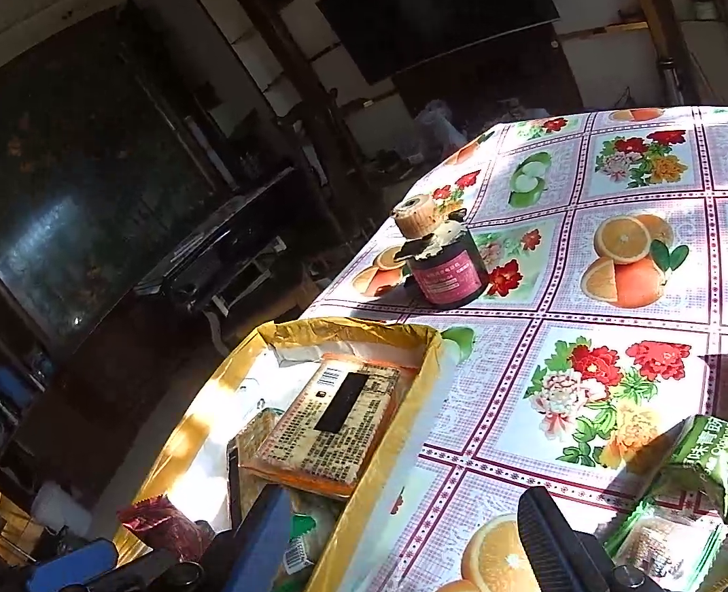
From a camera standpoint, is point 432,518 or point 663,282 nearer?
point 432,518

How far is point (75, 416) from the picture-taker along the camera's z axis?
217.4 centimetres

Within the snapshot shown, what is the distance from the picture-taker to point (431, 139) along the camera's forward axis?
2.279 m

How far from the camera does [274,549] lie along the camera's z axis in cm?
9.3

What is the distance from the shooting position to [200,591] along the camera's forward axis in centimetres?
6.5

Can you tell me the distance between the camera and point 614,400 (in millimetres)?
190

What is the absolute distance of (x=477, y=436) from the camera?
22.2 cm

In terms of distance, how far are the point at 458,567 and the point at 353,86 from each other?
2.889m

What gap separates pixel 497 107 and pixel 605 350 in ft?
7.818

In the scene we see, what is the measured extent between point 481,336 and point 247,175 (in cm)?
345.5

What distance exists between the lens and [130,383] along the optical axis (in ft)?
8.227

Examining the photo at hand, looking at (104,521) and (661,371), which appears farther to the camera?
(104,521)

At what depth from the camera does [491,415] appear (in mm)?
230

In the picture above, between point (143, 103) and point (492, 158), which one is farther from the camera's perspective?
point (143, 103)

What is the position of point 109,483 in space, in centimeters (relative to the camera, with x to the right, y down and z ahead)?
(-174.8, 113.1, 220.7)

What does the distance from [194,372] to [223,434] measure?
254.0cm

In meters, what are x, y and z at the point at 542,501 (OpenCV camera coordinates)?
(0.046, 0.051, 0.090)
